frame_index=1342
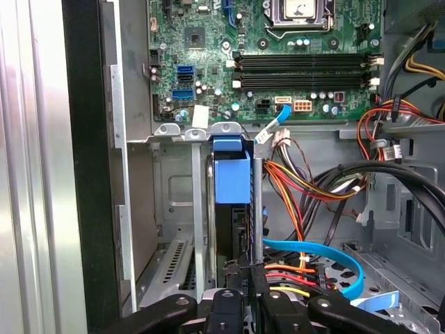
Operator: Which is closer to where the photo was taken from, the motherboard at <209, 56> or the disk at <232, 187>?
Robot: The disk
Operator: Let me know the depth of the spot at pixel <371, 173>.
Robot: About 0.266 m
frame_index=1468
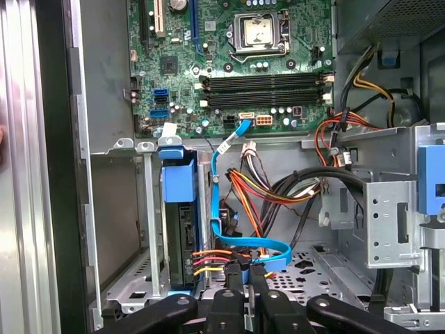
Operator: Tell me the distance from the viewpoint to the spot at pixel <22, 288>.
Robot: About 0.380 m
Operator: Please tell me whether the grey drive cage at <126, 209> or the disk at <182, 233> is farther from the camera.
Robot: The grey drive cage
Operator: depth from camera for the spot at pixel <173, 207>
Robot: About 0.207 m
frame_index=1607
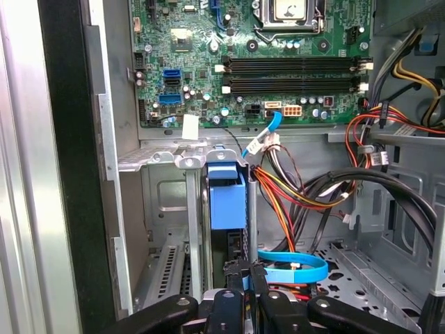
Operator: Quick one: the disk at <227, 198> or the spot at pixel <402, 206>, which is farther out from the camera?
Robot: The spot at pixel <402, 206>
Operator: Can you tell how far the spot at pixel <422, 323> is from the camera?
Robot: About 0.204 m
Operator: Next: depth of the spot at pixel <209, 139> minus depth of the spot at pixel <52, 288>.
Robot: About 0.155 m
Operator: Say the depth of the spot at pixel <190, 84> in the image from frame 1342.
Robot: About 0.297 m
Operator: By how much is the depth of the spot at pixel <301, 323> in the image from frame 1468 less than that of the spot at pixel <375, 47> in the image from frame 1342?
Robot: 0.199 m
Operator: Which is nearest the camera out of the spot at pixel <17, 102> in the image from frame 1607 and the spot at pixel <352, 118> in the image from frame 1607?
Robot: The spot at pixel <17, 102> in the image from frame 1607
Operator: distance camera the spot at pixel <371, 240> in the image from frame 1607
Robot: About 0.306 m
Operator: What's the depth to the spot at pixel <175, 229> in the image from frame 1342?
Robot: About 0.329 m
